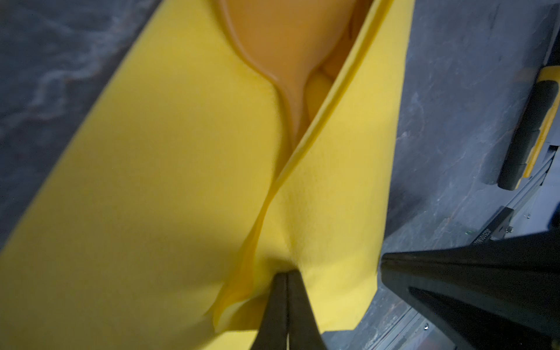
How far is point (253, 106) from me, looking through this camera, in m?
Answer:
Depth: 0.063m.
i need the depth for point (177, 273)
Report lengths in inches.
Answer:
It's roughly 2.7in from the lens.
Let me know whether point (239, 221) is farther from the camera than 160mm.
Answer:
No
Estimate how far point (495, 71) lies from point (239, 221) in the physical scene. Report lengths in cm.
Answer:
My estimate is 21.3cm.
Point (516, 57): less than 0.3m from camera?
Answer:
Yes
